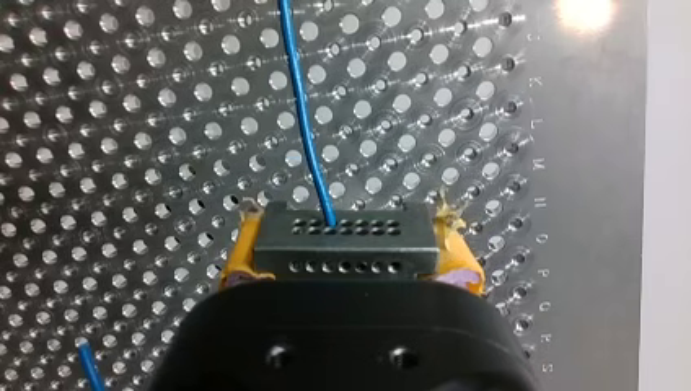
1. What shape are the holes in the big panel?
Round
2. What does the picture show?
A gripper with yellow-orange fingers is at a grey block with rows of holes and a blue wire, over a perforated metal panel marked with letters.
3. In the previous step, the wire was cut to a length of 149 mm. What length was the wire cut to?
149 mm
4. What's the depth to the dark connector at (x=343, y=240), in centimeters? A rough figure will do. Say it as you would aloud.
Twelve centimetres.
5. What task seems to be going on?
Wiring or handling a connector
